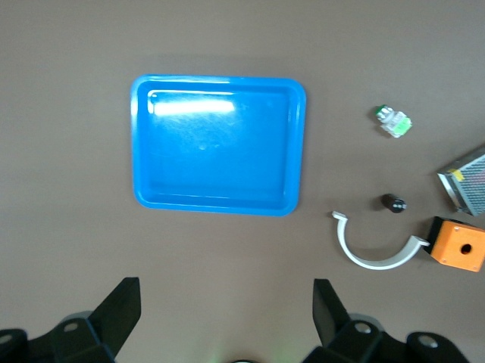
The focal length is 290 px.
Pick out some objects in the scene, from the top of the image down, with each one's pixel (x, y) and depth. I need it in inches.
- green and white connector: [397, 124]; 21.1 in
- blue plastic tray: [206, 144]; 23.5 in
- metal power supply: [464, 179]; 21.3 in
- black knob: [393, 203]; 21.8 in
- white curved plastic handle: [414, 243]; 23.4 in
- orange and black box: [453, 243]; 21.5 in

